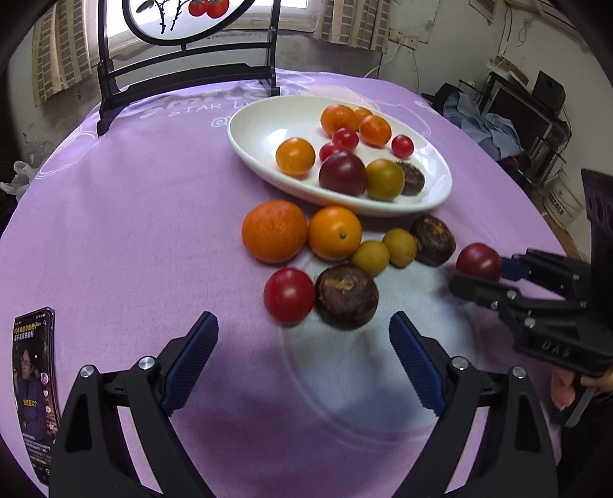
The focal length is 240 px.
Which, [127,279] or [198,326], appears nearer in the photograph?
[198,326]

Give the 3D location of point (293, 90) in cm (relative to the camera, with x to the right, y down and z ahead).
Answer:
(-1.9, -32.7, 39.4)

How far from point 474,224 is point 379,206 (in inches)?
6.35

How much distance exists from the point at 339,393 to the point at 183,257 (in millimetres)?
138

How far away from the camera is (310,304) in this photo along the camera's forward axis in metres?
0.129

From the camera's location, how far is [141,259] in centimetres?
14.9

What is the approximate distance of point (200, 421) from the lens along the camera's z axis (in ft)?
0.316

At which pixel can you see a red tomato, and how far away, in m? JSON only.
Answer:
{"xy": [289, 294], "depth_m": 0.125}

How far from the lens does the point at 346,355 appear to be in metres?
0.131

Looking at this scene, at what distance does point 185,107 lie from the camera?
0.301 m

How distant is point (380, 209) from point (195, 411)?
17.6cm

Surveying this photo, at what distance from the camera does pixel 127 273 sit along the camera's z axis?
140mm

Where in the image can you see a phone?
(34, 387)

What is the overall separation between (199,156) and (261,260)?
16.1 cm

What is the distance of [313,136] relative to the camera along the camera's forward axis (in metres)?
0.268

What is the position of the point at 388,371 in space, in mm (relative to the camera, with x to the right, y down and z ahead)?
(53, 74, 126)

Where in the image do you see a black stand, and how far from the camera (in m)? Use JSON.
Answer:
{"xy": [184, 77], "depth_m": 0.320}

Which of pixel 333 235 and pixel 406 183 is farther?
pixel 406 183

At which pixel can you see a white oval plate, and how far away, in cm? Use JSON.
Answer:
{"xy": [260, 126], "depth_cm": 25.6}

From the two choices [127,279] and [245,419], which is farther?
[127,279]

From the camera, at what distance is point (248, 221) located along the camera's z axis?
0.481 feet
